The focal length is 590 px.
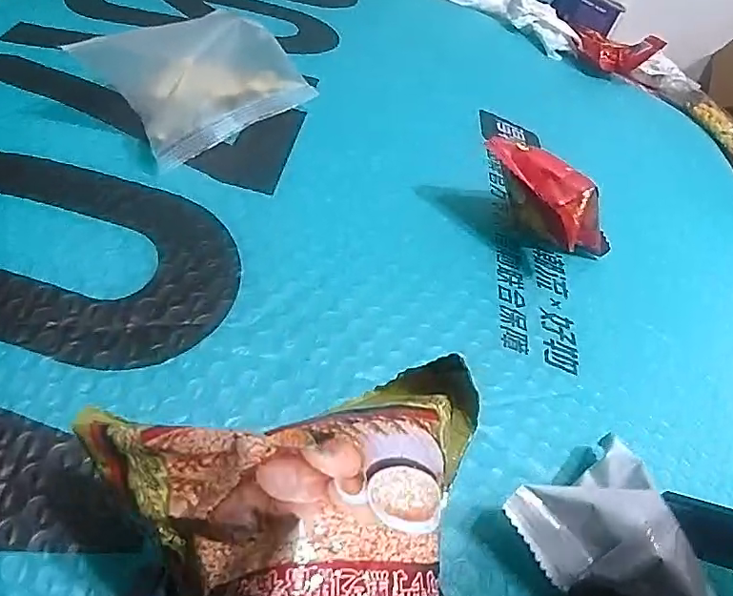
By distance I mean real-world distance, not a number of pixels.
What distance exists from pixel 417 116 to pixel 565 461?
0.629 ft

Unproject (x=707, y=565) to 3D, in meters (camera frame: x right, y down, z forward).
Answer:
(0.126, 0.085, 0.168)

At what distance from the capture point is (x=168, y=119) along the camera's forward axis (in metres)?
0.213

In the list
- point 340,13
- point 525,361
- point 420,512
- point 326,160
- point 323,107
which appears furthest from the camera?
point 340,13

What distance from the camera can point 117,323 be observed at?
0.512 ft

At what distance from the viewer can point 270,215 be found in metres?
0.207

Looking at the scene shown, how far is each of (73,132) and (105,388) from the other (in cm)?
12.6

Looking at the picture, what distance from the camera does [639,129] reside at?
42.3 centimetres

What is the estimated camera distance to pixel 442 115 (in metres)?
0.309

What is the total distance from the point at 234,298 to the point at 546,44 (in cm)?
41.2

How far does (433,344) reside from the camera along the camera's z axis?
190 mm

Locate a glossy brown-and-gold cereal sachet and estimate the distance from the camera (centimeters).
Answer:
[303, 550], 7.9 centimeters

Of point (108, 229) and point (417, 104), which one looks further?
point (417, 104)

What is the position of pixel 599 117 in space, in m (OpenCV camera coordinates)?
(0.175, -0.142, 0.404)

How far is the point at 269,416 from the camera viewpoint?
153mm

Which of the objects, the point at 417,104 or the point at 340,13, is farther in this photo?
the point at 340,13

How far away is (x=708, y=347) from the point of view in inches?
10.15

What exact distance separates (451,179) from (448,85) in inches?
4.31
